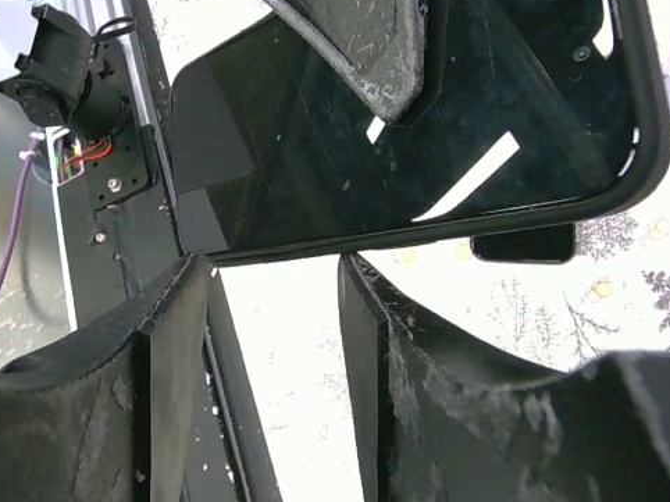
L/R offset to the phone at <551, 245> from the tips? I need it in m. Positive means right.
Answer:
+0.200
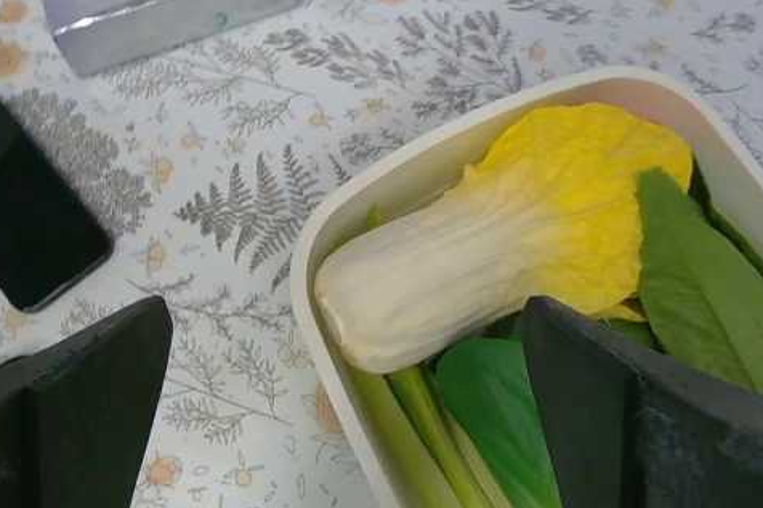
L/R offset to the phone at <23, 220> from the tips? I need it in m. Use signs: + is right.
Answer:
-0.204
